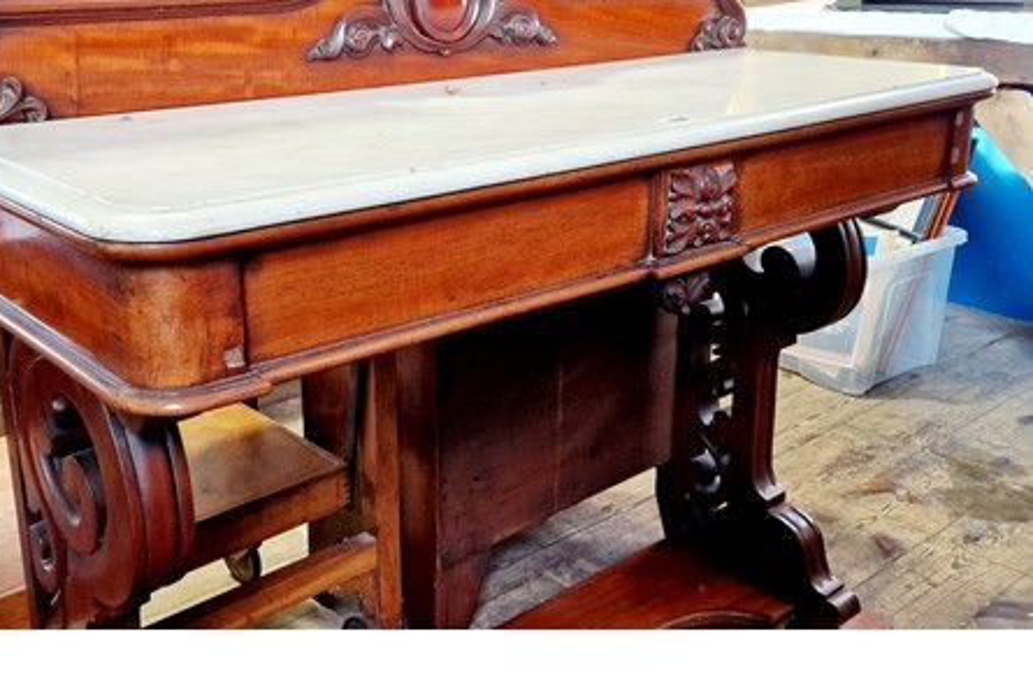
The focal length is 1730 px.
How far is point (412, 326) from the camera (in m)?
1.702
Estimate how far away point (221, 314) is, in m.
1.575
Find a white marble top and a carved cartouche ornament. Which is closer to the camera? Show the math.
White marble top: at (412, 142), depth ~ 177.5 cm
Carved cartouche ornament: at (435, 10), depth ~ 213.4 cm
Depths: 177.5 < 213.4
Answer: white marble top
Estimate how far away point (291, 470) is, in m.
2.319
